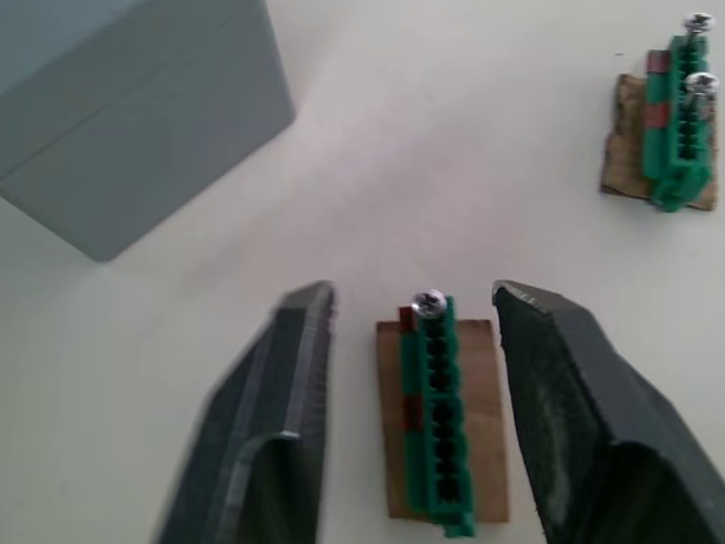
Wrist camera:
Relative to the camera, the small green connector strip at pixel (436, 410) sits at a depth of 0.114 metres.
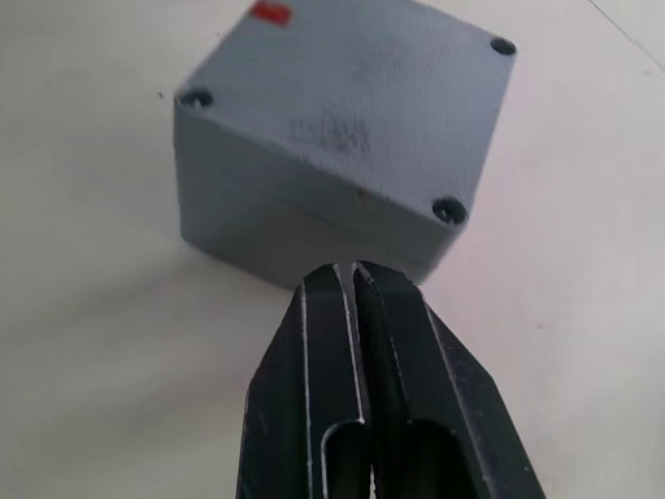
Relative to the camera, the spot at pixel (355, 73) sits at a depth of 0.135 metres.
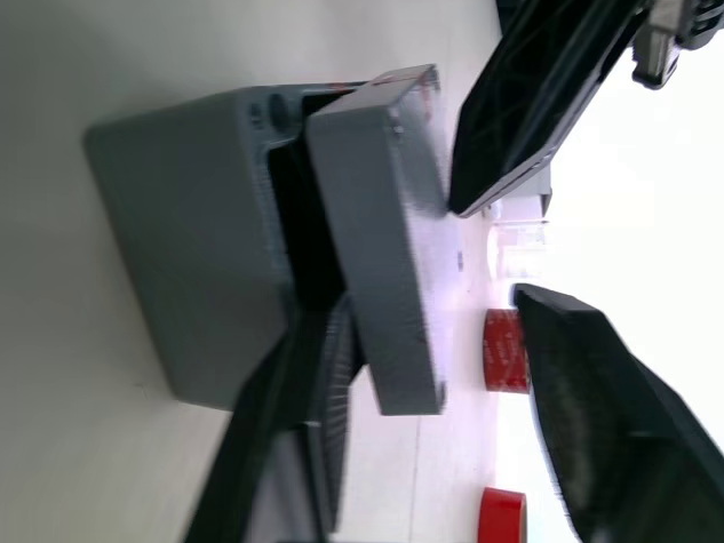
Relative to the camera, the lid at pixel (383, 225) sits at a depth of 0.082 metres.
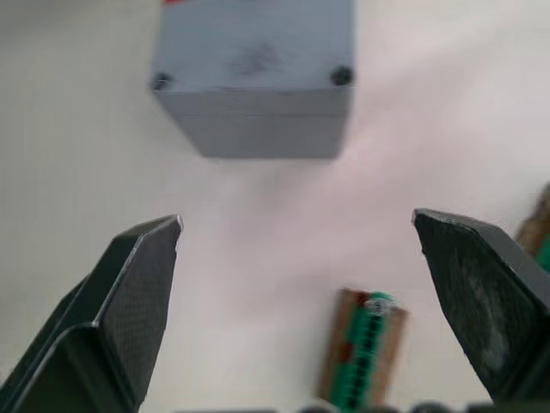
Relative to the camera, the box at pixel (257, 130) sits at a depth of 0.151 metres.
